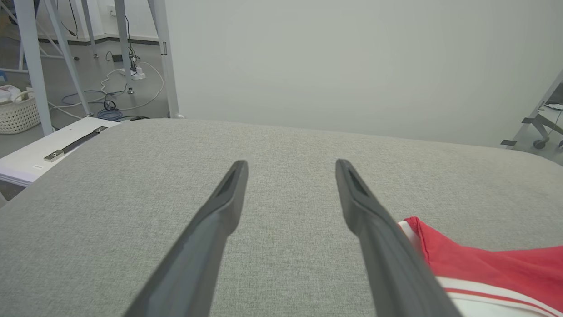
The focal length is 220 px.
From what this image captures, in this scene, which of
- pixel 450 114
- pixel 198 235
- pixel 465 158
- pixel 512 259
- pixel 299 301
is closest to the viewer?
pixel 198 235

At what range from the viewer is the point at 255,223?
250 mm

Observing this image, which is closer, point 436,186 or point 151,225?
point 151,225

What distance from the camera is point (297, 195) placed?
0.291 meters

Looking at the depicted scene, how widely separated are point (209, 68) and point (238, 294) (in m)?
0.597

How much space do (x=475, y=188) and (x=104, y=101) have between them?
5.497ft

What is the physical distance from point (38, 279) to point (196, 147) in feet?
0.759

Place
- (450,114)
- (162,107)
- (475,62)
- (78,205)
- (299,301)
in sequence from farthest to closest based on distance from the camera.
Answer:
(162,107) → (450,114) → (475,62) → (78,205) → (299,301)

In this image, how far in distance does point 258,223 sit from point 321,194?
0.094 meters

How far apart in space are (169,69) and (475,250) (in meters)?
0.750

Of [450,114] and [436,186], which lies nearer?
[436,186]

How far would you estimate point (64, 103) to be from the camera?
47.45 inches

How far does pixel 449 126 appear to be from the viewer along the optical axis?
2.409 feet

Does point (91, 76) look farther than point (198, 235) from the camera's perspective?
Yes

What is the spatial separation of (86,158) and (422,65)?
80.8 cm

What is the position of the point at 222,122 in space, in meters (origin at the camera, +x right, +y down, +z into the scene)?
(-0.126, -0.079, 0.474)

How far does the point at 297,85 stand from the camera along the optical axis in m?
0.654

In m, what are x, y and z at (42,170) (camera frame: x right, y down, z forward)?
(-0.616, 0.031, 0.540)

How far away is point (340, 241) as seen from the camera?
0.801 ft

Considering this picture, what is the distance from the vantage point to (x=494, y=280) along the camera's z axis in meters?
0.201

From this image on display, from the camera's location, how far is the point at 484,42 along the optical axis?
0.580 meters

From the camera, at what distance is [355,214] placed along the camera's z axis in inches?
3.20

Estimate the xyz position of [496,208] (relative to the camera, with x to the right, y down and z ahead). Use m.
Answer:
(0.315, 0.074, 0.314)
